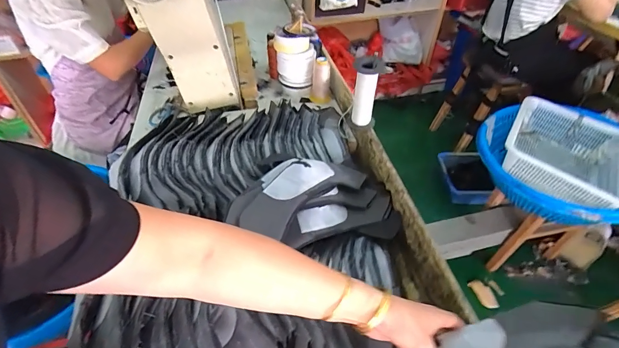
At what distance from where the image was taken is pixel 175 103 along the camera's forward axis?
93.4 cm

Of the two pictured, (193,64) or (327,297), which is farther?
(193,64)

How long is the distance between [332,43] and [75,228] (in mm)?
2072

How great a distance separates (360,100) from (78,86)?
0.920 metres

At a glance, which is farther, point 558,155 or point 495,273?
point 495,273

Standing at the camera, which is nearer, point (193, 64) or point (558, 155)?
point (193, 64)

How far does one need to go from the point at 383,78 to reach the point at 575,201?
4.798 ft

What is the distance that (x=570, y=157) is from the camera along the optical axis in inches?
49.31

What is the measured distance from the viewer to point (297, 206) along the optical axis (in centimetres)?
55.4

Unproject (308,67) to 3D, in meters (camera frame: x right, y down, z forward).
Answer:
(-0.005, -0.281, 0.882)

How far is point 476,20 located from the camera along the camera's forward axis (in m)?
2.039

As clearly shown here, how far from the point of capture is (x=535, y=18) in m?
1.398

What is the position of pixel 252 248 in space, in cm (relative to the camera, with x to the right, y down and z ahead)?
(-5.8, 7.6, 34.1)

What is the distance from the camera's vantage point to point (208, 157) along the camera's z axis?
697 mm

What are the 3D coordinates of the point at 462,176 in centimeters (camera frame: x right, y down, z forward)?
(77.0, 1.4, 170.3)

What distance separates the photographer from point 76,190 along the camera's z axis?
22.2 cm

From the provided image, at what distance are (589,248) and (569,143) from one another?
2.157 ft

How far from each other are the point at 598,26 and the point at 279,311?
175.5 cm

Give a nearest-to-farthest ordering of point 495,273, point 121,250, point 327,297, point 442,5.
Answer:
point 121,250 → point 327,297 → point 495,273 → point 442,5

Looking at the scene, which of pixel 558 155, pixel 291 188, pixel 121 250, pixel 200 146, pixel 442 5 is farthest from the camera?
pixel 442 5

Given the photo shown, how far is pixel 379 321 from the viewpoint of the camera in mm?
375

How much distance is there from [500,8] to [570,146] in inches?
25.46

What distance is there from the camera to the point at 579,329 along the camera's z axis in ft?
1.208
